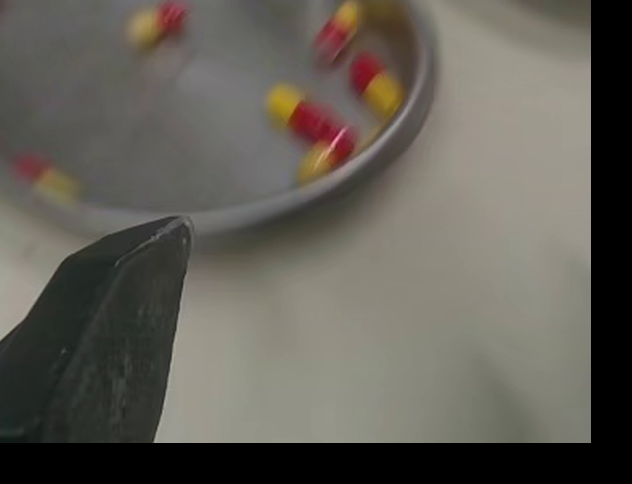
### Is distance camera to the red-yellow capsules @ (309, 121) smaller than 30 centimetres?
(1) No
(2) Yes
2

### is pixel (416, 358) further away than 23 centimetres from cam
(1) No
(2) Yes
1

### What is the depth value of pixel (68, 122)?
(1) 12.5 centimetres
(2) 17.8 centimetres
2

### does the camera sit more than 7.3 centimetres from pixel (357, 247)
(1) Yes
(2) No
1

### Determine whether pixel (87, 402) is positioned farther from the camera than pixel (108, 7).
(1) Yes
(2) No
2

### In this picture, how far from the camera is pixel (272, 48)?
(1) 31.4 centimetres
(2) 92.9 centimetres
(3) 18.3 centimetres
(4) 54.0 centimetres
3

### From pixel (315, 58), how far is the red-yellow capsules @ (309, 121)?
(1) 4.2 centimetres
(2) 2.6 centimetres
2

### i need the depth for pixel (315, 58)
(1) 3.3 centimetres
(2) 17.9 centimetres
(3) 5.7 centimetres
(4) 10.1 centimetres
2

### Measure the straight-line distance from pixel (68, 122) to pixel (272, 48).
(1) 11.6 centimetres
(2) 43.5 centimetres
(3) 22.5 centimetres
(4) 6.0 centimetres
4

